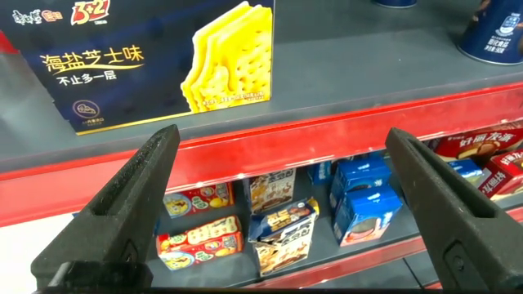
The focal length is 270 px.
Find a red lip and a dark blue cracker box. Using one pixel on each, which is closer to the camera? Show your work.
Red lip: pixel (328, 130), depth ≈ 22.1 cm
Dark blue cracker box: pixel (147, 56), depth ≈ 17.6 cm
Comparison: 17.6 < 22.1
Answer: dark blue cracker box
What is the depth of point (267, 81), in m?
0.217
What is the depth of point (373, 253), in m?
0.569
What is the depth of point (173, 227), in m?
0.580
